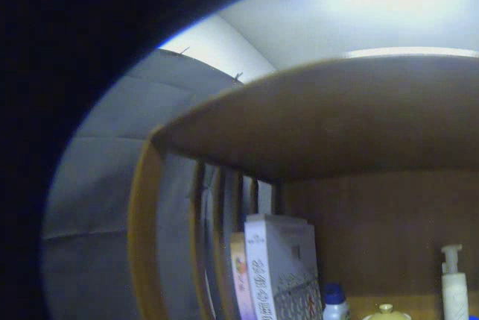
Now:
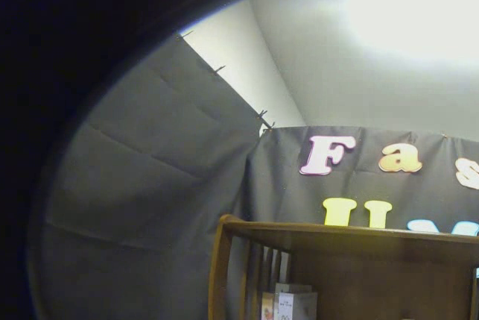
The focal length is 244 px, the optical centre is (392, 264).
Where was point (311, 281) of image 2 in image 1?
[305, 214]
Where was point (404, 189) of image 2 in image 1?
hidden
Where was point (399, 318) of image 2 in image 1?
[437, 250]
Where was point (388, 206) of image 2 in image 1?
hidden
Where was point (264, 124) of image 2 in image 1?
[240, 82]
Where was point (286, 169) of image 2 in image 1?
hidden
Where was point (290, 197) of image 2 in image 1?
hidden
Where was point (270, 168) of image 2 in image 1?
hidden
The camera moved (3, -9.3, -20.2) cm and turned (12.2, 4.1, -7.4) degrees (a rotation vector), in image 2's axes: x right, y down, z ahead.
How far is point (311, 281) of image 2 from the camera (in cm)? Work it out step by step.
In image 1: (305, 214)
Lens distortion: too large to triangulate
Depth ≈ 67.7 cm
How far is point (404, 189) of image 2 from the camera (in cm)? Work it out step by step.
In image 1: hidden, so can't triangulate
Depth ≈ 116.9 cm
